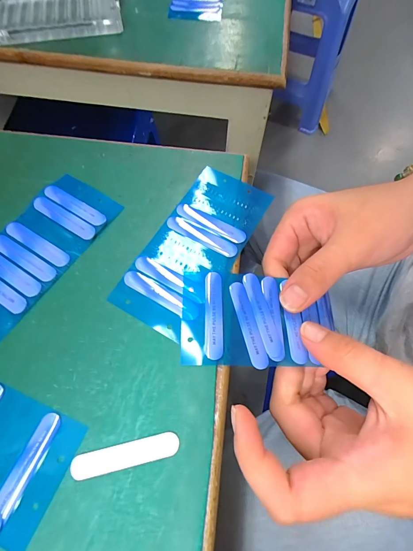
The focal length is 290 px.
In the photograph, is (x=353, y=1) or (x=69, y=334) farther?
(x=353, y=1)

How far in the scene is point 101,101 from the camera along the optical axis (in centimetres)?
31.5

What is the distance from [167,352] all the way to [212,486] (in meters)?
0.066

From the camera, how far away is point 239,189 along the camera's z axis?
207 mm

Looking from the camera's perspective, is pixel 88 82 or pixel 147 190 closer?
pixel 147 190

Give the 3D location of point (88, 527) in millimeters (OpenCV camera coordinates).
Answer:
(-53, 112, 130)

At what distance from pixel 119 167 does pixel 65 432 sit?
174 mm

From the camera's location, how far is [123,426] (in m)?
0.146

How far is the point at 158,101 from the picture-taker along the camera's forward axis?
0.302 meters

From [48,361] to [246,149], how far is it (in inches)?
11.65

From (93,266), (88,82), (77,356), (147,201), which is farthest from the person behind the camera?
(88,82)

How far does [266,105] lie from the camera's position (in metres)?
0.288

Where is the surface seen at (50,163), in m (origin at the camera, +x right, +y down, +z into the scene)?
(-0.116, -0.083, 0.216)

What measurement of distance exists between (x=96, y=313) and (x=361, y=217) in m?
0.165

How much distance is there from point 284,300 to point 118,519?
0.135 metres

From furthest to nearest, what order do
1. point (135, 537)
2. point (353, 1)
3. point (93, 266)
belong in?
point (353, 1), point (93, 266), point (135, 537)

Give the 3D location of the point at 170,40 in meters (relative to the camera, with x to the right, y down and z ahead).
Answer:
(-0.036, -0.230, 0.285)

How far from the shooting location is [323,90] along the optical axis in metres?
1.300

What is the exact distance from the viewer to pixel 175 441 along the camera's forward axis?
0.142 meters

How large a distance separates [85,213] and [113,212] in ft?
0.058

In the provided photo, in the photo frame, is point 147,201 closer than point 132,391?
No

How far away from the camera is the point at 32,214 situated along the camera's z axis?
19.6 cm

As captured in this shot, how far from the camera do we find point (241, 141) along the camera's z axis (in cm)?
33.2
